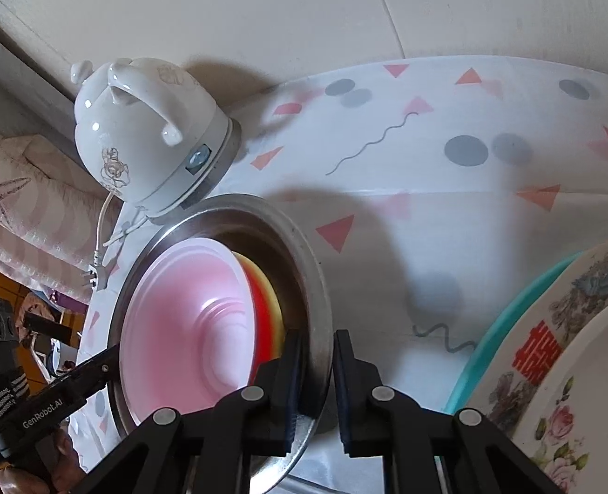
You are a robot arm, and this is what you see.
From this vantage point, how far off is pixel column 427, row 423?
=> About 63 millimeters
Pixel column 175, row 430 and pixel column 397, row 266: which is further from the camera?
=> Pixel column 397, row 266
Estimate the true distance between pixel column 452, row 356 and pixel column 427, row 423.
=> About 61 millimeters
